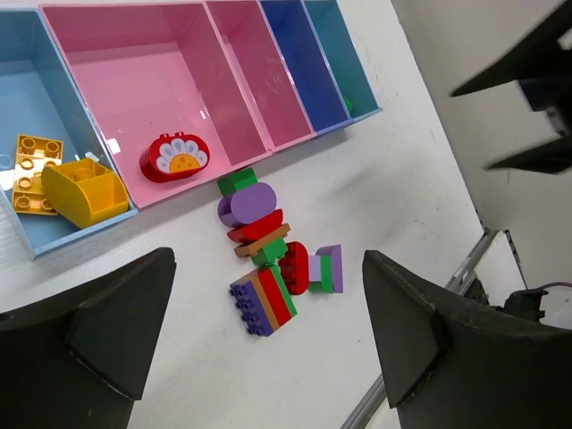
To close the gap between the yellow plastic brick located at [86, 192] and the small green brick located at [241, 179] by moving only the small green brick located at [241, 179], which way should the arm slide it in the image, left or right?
Left.
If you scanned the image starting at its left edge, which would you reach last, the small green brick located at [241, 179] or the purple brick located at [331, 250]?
The purple brick.
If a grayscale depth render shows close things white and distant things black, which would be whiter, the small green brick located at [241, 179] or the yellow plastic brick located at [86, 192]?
The yellow plastic brick.
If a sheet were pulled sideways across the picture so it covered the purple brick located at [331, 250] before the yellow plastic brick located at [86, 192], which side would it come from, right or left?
Right.
